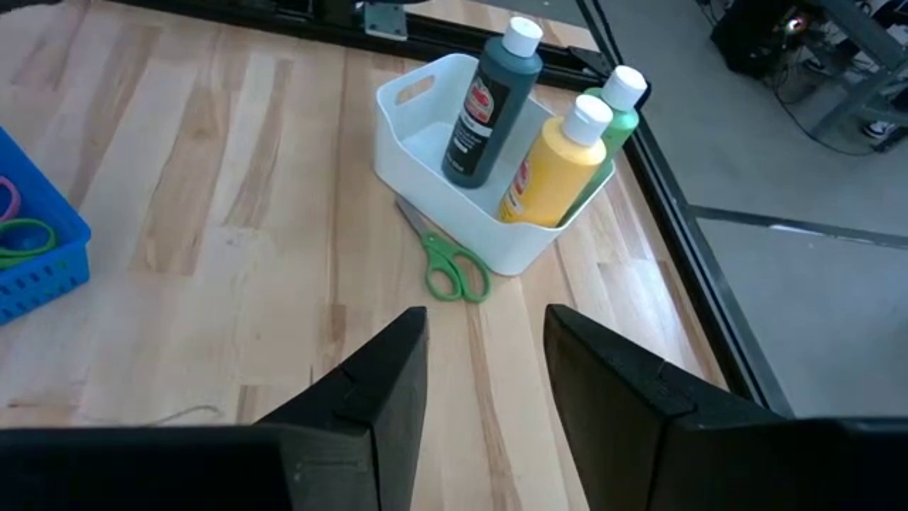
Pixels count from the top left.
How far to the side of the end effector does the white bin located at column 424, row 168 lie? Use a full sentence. Centering the tool tip on the white bin located at column 424, row 168 calls for a sideways translation of 33 millimeters left.
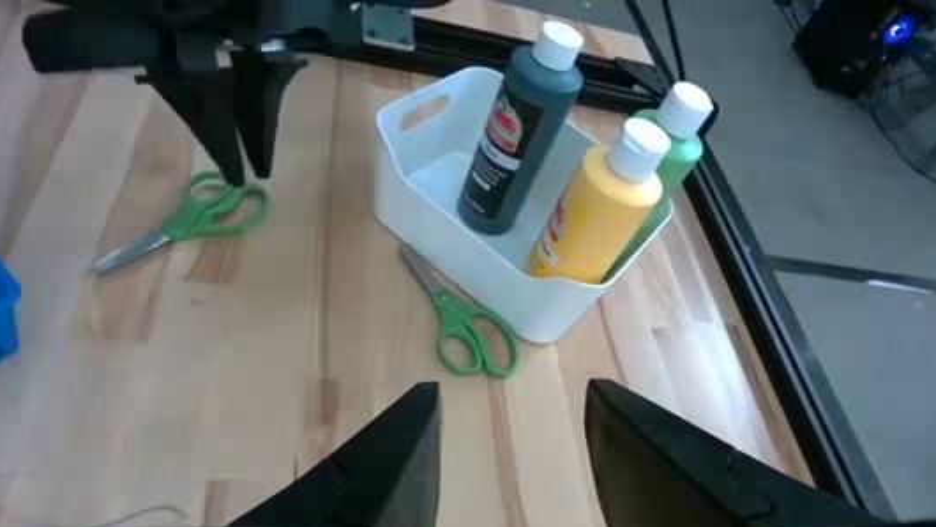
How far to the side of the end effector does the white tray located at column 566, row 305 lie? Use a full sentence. Centering the tool tip on the white tray located at column 566, row 305 calls for a sideways translation of 51 millimeters right.
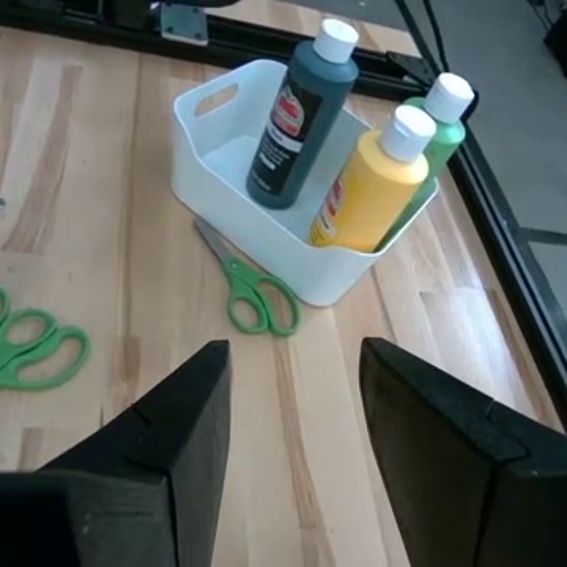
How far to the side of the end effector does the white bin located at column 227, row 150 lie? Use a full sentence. Centering the tool tip on the white bin located at column 227, row 150 calls for a sideways translation of 37 millimeters left.
